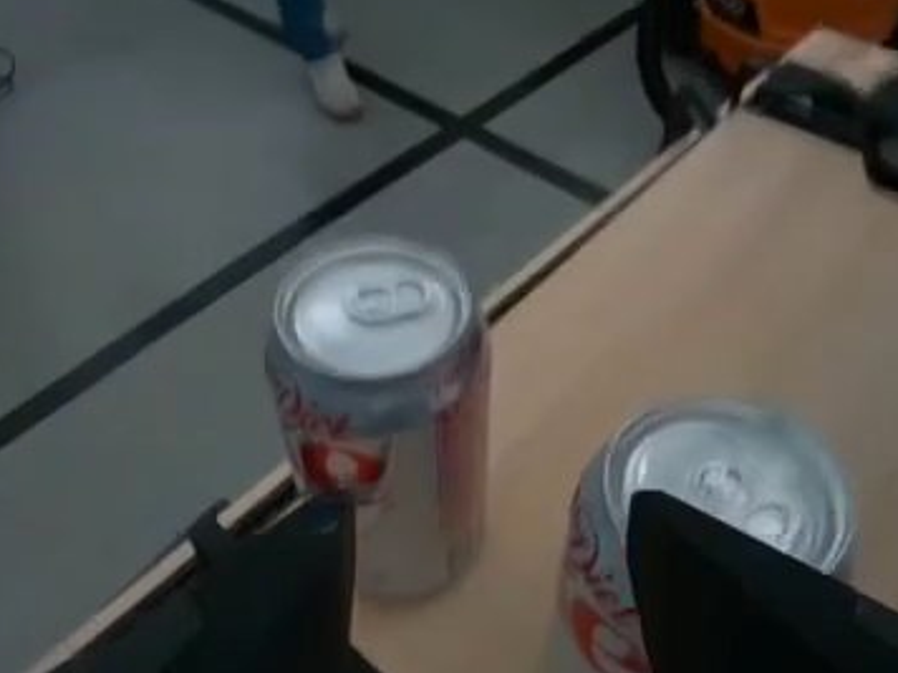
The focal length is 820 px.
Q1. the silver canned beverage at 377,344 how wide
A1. The width across the silver canned beverage at 377,344 works out to 2.3 in.

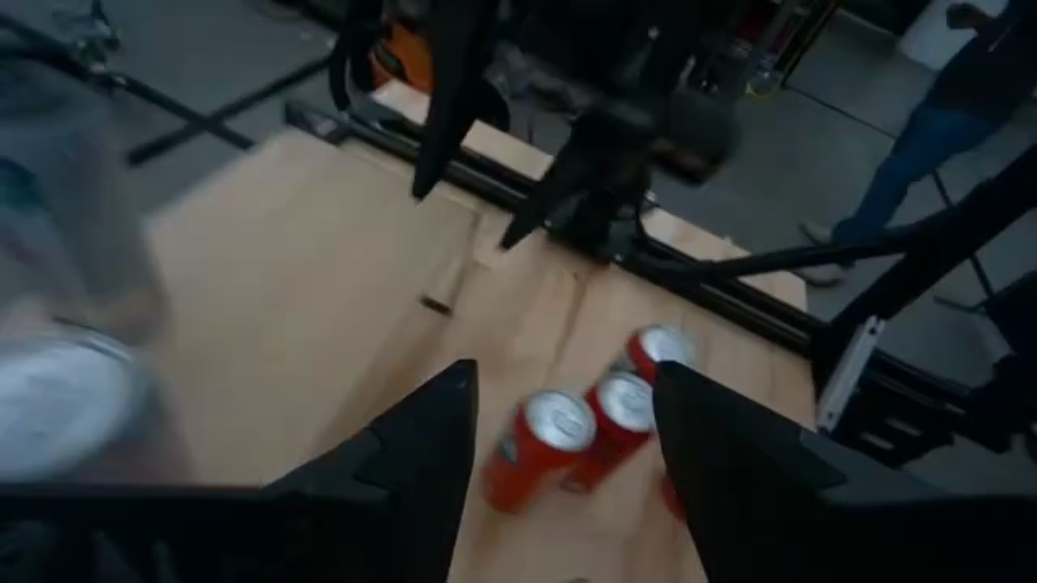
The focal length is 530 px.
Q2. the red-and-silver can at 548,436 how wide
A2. The width across the red-and-silver can at 548,436 works out to 1.9 in.

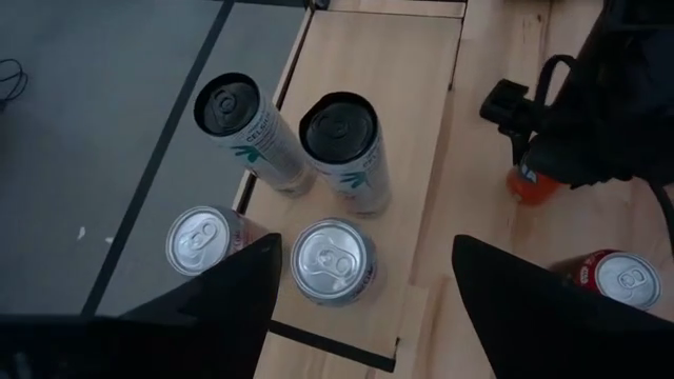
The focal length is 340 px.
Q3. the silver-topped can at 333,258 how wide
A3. The width across the silver-topped can at 333,258 works out to 2.3 in.

